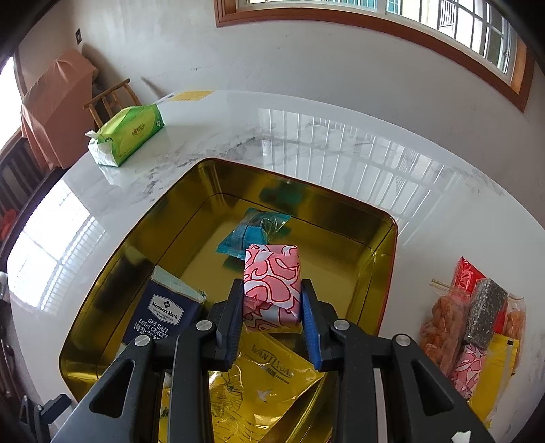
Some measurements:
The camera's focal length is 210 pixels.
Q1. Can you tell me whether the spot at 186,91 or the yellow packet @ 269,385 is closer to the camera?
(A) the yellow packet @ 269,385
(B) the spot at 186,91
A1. A

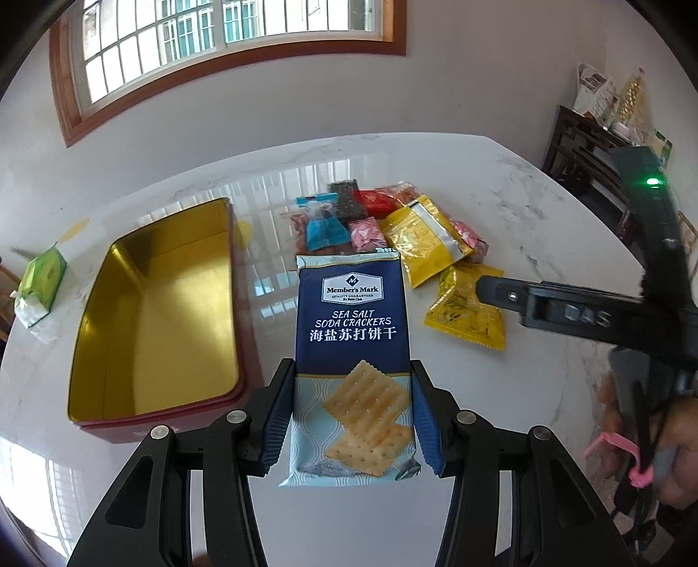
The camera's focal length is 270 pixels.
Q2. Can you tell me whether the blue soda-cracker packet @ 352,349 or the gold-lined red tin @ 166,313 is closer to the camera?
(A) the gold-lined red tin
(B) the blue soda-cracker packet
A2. B

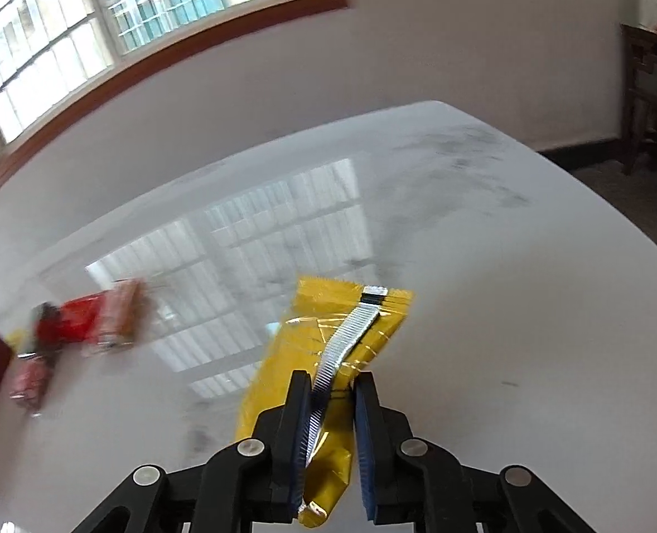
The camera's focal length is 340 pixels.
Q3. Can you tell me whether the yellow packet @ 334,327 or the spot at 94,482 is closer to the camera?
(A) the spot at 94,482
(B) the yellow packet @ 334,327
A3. B

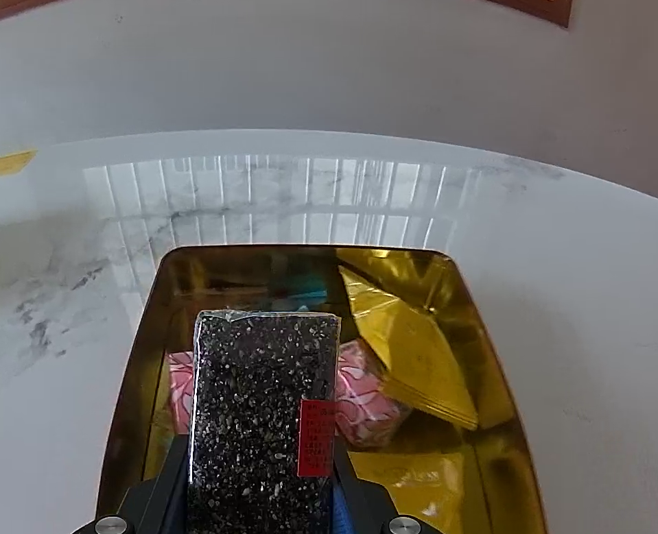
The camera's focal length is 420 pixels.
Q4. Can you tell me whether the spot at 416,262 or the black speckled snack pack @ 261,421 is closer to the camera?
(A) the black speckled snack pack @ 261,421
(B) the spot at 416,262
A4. A

